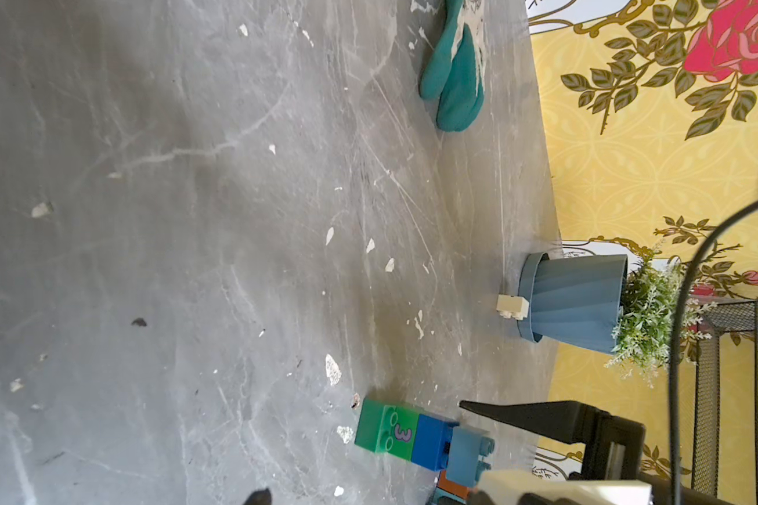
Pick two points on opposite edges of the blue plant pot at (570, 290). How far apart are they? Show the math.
Actual size ≈ 11.6 cm
Edge pixels: (563, 341), (576, 257)
Size in the image = √((576 − 563)² + (341 − 257)²) = 85 px
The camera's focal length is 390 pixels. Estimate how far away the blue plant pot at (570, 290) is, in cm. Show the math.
Depth = focal length × actual size ÷ size in the image = 390 × 11.6 ÷ 85 = 53.2 cm
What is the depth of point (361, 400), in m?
0.282
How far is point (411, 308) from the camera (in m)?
0.328
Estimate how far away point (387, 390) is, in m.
0.310
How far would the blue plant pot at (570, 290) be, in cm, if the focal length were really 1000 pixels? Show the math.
Depth = focal length × actual size ÷ size in the image = 1000 × 11.6 ÷ 85 = 136.5 cm
